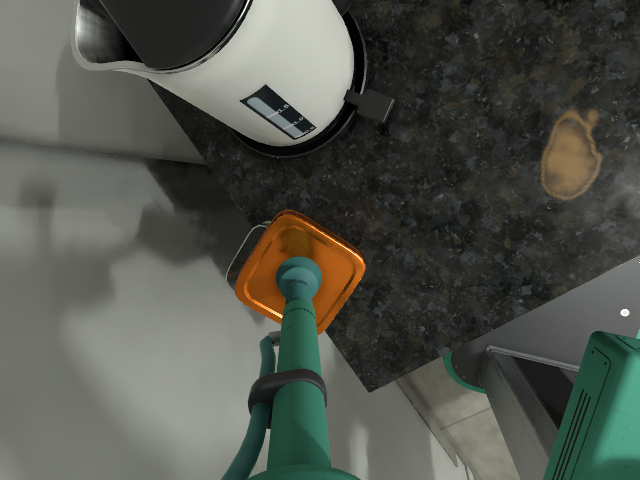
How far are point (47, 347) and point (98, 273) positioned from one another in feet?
0.457

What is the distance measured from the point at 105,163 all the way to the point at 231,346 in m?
0.462

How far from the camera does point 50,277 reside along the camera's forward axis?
448 mm

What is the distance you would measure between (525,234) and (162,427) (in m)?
0.529

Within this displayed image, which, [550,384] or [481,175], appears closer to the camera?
[481,175]

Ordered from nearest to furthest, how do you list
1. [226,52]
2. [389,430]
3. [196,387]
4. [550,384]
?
[226,52], [196,387], [550,384], [389,430]

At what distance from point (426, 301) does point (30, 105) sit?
0.641m

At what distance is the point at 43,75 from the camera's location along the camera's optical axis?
461 millimetres

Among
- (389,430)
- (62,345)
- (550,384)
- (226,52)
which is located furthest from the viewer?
(389,430)

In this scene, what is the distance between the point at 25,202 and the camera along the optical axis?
48.2 centimetres

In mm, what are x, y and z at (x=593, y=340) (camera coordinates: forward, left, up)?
(421, -360, -132)

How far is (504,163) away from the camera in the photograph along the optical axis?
1.093 ft

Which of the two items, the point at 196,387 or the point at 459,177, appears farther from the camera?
the point at 196,387

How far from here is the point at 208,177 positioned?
999mm

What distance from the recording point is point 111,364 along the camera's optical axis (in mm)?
446

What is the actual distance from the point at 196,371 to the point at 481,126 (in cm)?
55.8

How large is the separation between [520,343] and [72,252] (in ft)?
3.723

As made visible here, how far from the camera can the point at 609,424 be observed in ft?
1.236

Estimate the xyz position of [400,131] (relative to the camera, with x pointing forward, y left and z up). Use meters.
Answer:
(0.354, -0.089, 0.120)

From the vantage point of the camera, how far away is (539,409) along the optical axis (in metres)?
0.726

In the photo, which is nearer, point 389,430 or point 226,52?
point 226,52

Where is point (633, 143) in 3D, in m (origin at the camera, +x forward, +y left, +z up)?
(0.304, -0.298, 0.092)

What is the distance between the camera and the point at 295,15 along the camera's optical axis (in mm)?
202
